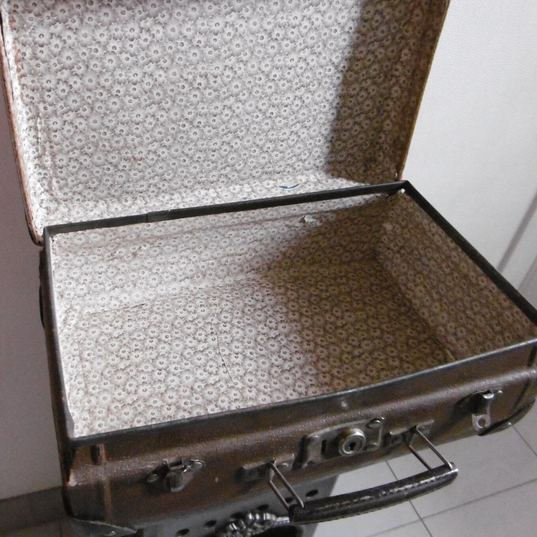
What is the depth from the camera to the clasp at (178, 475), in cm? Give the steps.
Edges: (146, 481), (204, 462)
Physical size across the view ~ 4.2 cm
Apparent size = sqrt((204 - 146)**2 + (481 - 462)**2) = 61 px
Focal length ~ 560 px
Distance from the camera = focal length * physical size / apparent size = 560 * 4.2 / 61 = 38.6 cm
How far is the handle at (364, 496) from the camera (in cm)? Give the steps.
Edges: (290, 519), (458, 474)
Physical size across the view ~ 12.8 cm
Apparent size = sqrt((458 - 290)**2 + (519 - 474)**2) = 174 px
Distance from the camera = focal length * physical size / apparent size = 560 * 12.8 / 174 = 41.2 cm
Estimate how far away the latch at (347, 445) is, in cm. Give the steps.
Edges: (301, 451), (382, 430)
Physical size across the view ~ 6.5 cm
Apparent size = sqrt((382 - 301)**2 + (451 - 430)**2) = 84 px
Distance from the camera = focal length * physical size / apparent size = 560 * 6.5 / 84 = 43.3 cm
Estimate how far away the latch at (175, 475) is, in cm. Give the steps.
Edges: (146, 480), (204, 464)
Physical size across the view ~ 4.2 cm
Apparent size = sqrt((204 - 146)**2 + (480 - 464)**2) = 60 px
Distance from the camera = focal length * physical size / apparent size = 560 * 4.2 / 60 = 39.2 cm
